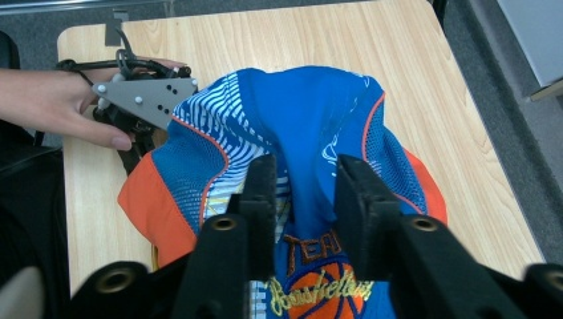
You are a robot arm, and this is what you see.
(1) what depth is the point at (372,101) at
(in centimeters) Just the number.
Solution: 16.5
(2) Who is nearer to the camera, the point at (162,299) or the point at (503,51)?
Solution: point at (162,299)
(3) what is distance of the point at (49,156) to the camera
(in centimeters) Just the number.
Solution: 41.3
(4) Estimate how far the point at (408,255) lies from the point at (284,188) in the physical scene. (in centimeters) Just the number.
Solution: 4.6
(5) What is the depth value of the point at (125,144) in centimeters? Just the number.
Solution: 28.0
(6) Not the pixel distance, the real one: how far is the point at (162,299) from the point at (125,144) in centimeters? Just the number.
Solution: 25.2
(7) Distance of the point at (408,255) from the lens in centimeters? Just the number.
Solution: 6.2
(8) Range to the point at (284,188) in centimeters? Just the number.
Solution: 9.8
